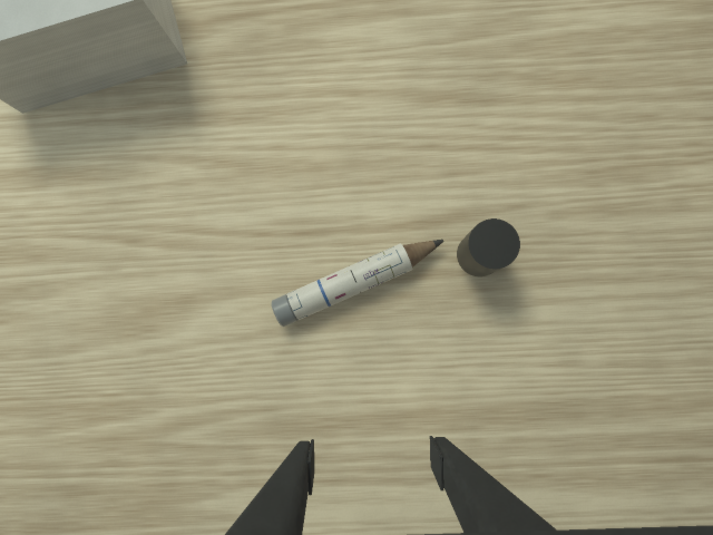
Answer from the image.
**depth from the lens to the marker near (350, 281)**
Estimated at 0.306 m.

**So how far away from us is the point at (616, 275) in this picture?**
Depth: 0.318 m.

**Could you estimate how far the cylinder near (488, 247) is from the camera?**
0.282 m from the camera.

